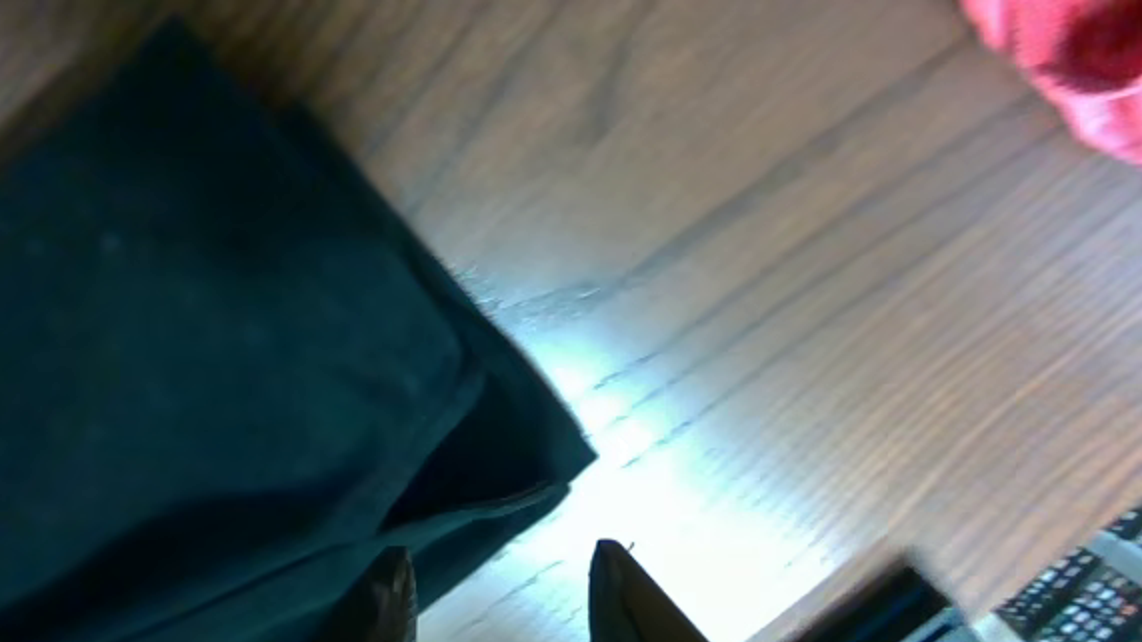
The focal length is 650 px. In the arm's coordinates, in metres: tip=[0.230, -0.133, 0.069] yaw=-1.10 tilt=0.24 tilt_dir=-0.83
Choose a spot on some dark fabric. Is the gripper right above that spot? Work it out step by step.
Dark fabric: pixel (205, 399)
Spot straight below the gripper: (426, 381)
Gap right in the image ≈ -0.054 m
Gap up in the image ≈ -0.001 m
Image right, in the arm's axes = (cos(yaw), sin(yaw)) = (cos(-1.10), sin(-1.10)) = (0.454, -0.891)
Image up, in the arm's axes = (-sin(yaw), cos(yaw)) = (0.891, 0.454)
Move = gap right × image right + gap up × image up = -0.054 × (0.454, -0.891) + (-0.001) × (0.891, 0.454) = (-0.025, 0.048) m
Goal = tip + move = (0.230, -0.133) + (-0.025, 0.048) = (0.205, -0.085) m
Length of the move = √((-0.025)² + 0.048²) = 0.054 m
Lined up (within 0.02 m)? 0.054 ≥ 0.02, so no
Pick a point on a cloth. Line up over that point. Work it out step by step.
Cloth: pixel (1071, 41)
Spot straight below the gripper: (426, 381)
Gap right in the image ≈ 0.160 m
Gap up in the image ≈ 0.083 m
Image right, in the arm's axes = (cos(yaw), sin(yaw)) = (cos(-1.10), sin(-1.10)) = (0.454, -0.891)
Image up, in the arm's axes = (-sin(yaw), cos(yaw)) = (0.891, 0.454)
Move = gap right × image right + gap up × image up = 0.160 × (0.454, -0.891) + 0.083 × (0.891, 0.454) = (0.147, -0.105) m
Goal = tip + move = (0.230, -0.133) + (0.147, -0.105) = (0.377, -0.238) m
Length of the move = √(0.147² + (-0.105)²) = 0.181 m
Already lined up (within 0.02 m)? 0.181 ≥ 0.02, so no
